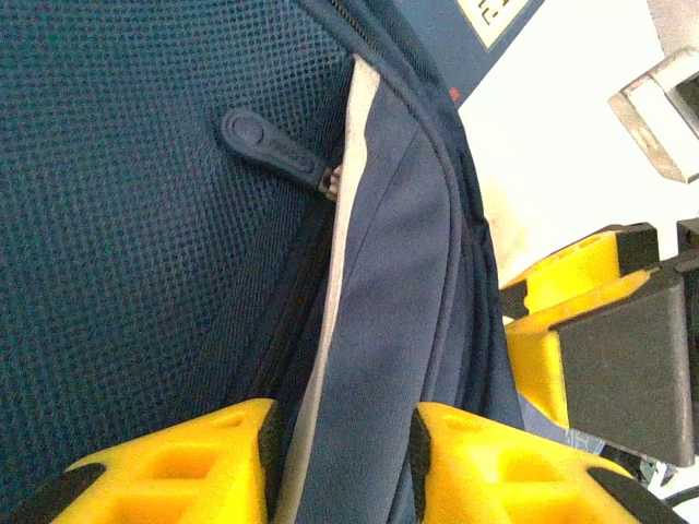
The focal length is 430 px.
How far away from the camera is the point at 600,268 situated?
0.665ft

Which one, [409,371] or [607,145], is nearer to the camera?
[409,371]

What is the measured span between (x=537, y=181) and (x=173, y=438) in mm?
278

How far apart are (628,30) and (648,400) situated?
35.1 centimetres

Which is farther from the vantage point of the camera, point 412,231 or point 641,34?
point 641,34

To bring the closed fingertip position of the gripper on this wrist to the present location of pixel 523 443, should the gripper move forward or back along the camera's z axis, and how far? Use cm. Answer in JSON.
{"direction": "back", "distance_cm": 2.3}

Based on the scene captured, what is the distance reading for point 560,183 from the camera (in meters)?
0.299

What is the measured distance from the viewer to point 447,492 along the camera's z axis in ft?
0.219

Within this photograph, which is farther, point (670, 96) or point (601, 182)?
point (601, 182)

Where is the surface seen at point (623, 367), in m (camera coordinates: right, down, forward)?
(0.087, 0.031, 0.131)

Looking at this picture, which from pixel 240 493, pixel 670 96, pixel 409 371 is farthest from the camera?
pixel 670 96

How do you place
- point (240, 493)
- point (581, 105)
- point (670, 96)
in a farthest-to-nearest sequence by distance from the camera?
point (581, 105) → point (670, 96) → point (240, 493)

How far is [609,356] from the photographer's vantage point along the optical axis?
133 millimetres

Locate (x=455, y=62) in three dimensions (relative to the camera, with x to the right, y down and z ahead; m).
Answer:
(0.060, -0.107, 0.225)

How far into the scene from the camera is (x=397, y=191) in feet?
0.404

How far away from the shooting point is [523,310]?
0.713ft

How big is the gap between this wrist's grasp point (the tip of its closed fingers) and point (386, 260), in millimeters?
45

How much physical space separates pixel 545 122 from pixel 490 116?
57mm

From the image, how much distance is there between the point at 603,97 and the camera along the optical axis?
0.330 metres

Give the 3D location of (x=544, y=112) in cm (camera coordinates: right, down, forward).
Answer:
(13.6, -10.3, 28.7)

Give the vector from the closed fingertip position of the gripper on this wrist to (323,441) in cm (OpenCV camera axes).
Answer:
(-0.5, 0.8, 0.9)

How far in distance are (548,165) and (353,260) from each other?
0.235 m

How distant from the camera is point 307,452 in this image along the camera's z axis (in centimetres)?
9.2

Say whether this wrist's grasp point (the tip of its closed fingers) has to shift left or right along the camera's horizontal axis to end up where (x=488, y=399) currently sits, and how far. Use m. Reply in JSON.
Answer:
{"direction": "right", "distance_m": 0.049}

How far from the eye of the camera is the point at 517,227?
273 millimetres

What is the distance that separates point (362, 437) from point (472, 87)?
0.197 m

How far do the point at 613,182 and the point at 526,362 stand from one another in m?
0.261
